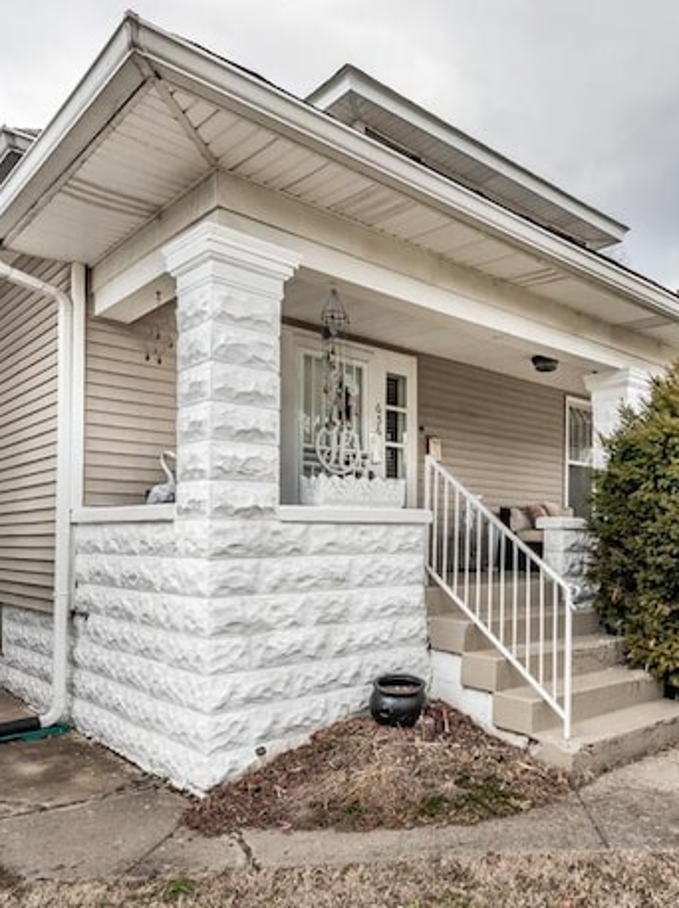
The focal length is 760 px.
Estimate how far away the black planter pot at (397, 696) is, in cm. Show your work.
Opposite edges: (369, 700), (426, 700)
Real size ≈ 30.8 cm
Apparent size = 426 - 369 = 57 px
Depth = focal length · real size / apparent size = 760 · 30.8 / 57 = 410.7 cm
